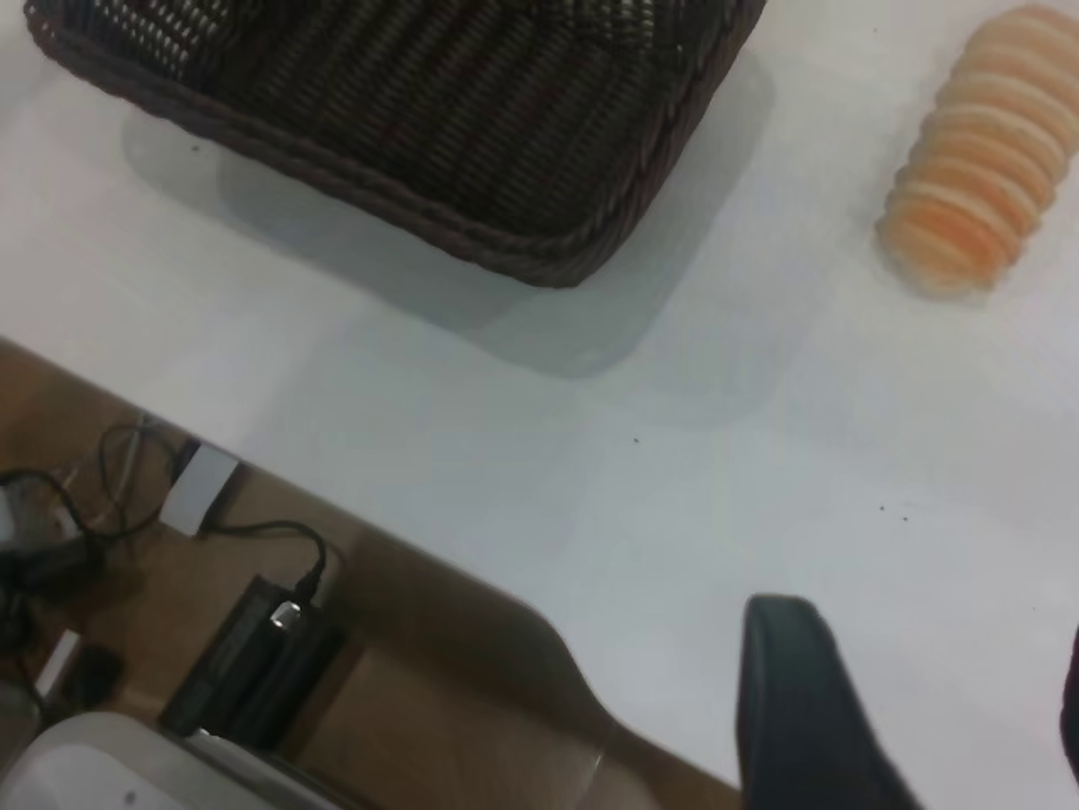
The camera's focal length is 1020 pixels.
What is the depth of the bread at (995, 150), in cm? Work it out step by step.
Physical span ≈ 6.2 cm
Endpoints: (929, 117), (1058, 182)
Apparent span = √((1058 - 929)² + (182 - 117)²) = 144 px
Depth = focal length · physical span / apparent span = 1020 · 6.2 / 144 = 43.9 cm
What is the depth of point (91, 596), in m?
1.396
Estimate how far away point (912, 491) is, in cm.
43.3
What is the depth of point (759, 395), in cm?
45.7
